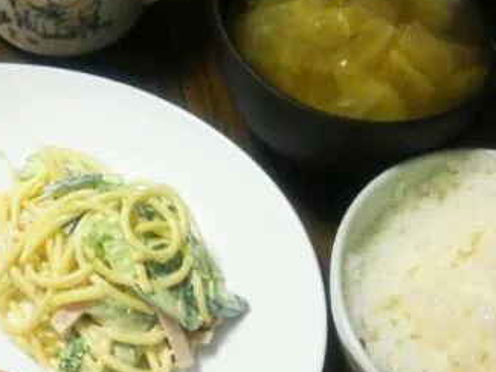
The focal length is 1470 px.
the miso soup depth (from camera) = 573 millimeters
